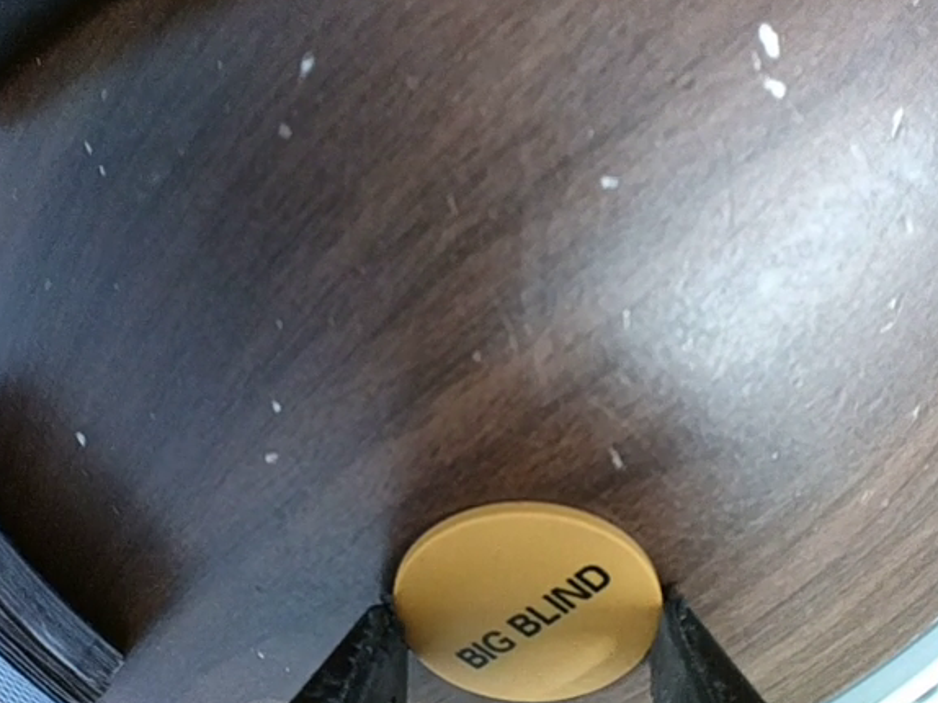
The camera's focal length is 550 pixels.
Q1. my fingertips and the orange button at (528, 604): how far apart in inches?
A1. about 0.5in

